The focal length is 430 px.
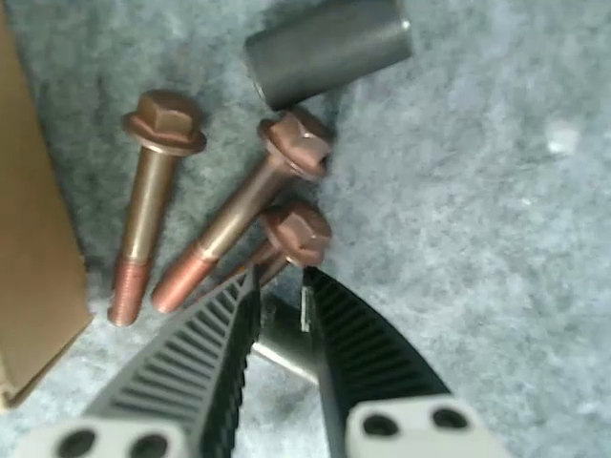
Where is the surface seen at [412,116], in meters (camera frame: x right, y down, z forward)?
(0.032, -0.031, 0.121)

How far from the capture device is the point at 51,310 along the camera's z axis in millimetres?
130

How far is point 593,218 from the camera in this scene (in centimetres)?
12.9

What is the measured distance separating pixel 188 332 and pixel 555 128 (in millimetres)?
112

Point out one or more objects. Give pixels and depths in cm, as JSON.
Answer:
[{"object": "loose sleeve", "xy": [329, 49], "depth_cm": 10.6}]

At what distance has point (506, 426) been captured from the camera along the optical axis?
16.3 cm

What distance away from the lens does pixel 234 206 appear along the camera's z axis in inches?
4.98

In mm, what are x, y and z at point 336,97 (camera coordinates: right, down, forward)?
(11, -36, 119)

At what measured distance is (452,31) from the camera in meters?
0.112

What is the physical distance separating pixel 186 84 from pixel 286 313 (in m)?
0.076

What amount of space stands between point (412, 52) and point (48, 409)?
7.25 inches

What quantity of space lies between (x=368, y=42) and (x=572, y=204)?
78mm

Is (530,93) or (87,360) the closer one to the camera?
(530,93)

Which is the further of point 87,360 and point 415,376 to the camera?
point 87,360

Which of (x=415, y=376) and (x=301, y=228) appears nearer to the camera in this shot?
(x=415, y=376)

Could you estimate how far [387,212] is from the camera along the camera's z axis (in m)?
0.131

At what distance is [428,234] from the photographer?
0.438ft

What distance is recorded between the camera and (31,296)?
12.3 cm
